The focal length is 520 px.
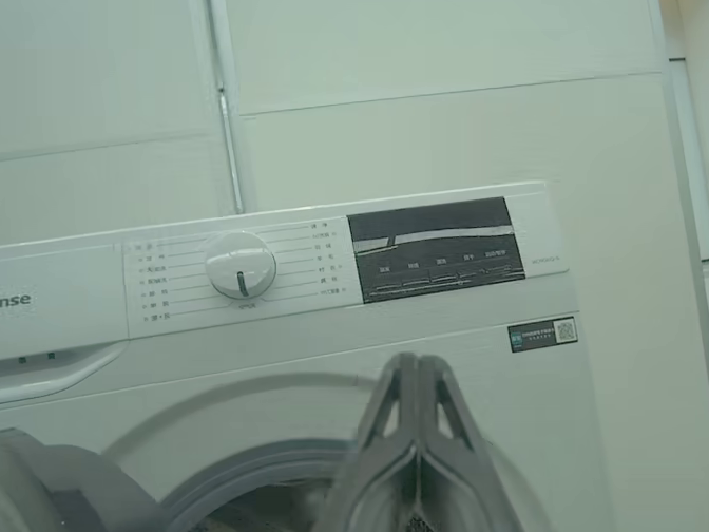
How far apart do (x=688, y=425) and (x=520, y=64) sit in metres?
0.86

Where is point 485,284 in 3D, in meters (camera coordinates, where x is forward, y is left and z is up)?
(0.457, -0.119, -0.017)

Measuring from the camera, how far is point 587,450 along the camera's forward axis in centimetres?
43.1

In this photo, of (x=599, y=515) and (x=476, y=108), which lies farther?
(x=476, y=108)

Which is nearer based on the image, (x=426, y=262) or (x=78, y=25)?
(x=426, y=262)

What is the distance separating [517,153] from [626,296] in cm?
38.3

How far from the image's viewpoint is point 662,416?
101.0 cm

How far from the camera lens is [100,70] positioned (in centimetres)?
103.8

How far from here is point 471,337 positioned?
44.6 centimetres

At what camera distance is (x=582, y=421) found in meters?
0.43

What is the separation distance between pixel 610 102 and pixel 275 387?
1.01m

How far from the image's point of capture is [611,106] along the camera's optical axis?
108.9 centimetres

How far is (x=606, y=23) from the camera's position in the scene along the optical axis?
3.654 ft

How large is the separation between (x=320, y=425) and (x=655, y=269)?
0.93 m

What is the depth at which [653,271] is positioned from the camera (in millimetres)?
1049

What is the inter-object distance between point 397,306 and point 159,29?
34.16 inches

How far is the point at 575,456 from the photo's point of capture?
42.9 centimetres

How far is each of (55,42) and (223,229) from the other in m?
0.81

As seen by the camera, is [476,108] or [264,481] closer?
[264,481]

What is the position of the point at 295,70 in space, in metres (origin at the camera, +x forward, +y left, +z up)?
(1.061, 0.108, 0.375)

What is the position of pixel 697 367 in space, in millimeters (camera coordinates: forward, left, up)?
(1028, -757, -222)
